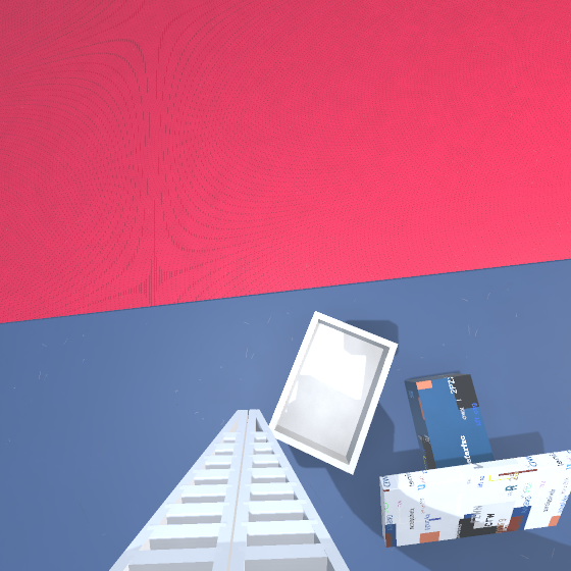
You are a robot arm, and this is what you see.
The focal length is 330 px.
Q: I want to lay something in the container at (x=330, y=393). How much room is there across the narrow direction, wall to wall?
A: 2.7 inches
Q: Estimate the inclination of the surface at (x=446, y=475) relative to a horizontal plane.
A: 47°
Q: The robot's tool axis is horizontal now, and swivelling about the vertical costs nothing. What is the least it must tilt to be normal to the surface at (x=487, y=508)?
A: 47°
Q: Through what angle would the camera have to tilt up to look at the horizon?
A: 76°
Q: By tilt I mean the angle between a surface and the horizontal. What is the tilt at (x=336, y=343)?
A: 0°
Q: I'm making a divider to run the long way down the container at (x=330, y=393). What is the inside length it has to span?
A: 4.2 inches
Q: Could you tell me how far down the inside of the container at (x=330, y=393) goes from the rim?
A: 1.1 inches
